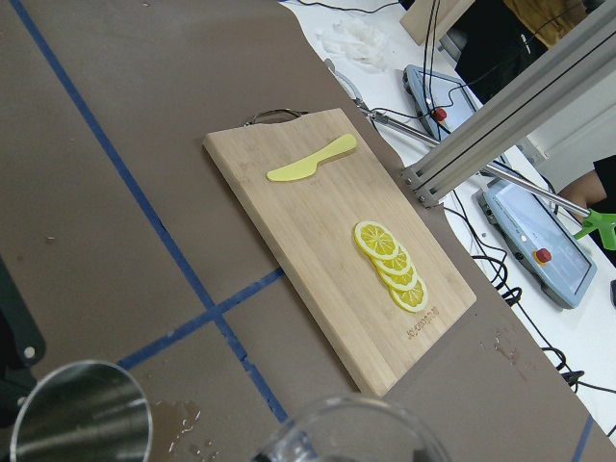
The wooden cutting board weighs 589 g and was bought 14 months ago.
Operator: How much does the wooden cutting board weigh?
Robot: The wooden cutting board weighs 589 g.
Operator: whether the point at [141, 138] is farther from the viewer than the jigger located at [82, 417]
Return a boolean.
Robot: true
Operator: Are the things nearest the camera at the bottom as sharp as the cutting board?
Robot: No, the things nearest the camera look blurrier than the cutting board.
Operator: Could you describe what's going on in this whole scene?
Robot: A wooden cutting board with a yellow knife and overlapping lemon slices sits on a brown surface marked with blue lines. A metal cup and a clear, rounded rim are close to the camera at the bottom. Behind the board are a metal post, cables and two tablet-like devices with red buttons on a white surface.
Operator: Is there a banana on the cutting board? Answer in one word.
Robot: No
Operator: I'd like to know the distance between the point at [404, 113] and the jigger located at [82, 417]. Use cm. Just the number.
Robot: 93
